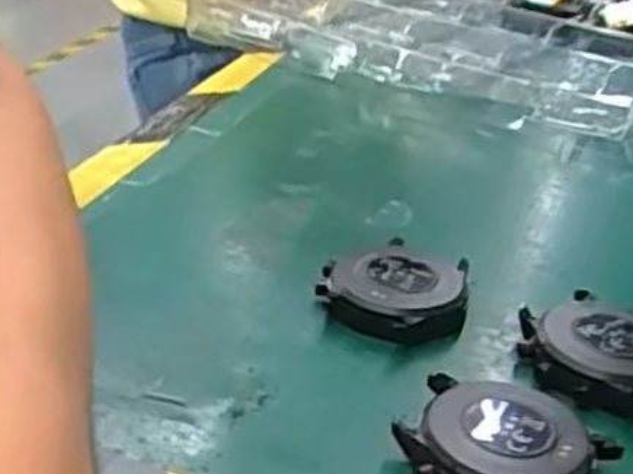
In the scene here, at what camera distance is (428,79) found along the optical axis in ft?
1.667

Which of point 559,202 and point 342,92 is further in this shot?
point 342,92

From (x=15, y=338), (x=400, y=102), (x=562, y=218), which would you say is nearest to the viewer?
(x=15, y=338)

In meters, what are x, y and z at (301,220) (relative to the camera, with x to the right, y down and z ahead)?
(-0.006, -0.006, 0.371)

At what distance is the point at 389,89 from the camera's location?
1.661 ft

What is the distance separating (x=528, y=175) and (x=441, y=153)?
0.140 ft

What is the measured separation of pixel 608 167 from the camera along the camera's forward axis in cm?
44.6

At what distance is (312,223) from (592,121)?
164mm

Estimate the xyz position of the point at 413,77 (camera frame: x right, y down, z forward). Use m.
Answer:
(0.051, -0.083, 0.518)

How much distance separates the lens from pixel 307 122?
0.463 metres

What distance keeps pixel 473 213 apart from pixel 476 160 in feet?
0.099

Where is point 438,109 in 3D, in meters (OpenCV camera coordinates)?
(0.061, -0.063, 0.492)

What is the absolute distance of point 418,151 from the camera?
459 mm

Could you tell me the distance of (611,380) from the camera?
277mm

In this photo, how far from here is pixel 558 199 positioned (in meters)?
0.445

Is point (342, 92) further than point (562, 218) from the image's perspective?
Yes

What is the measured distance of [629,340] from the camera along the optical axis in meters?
0.288

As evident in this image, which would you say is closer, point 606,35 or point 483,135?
point 483,135

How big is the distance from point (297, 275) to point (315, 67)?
8.52 inches

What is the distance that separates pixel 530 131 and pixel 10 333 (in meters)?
0.323

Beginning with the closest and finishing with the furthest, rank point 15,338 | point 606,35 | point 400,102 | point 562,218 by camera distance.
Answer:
point 15,338
point 562,218
point 400,102
point 606,35

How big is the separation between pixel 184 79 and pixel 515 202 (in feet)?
2.248

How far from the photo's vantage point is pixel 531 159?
45.5cm
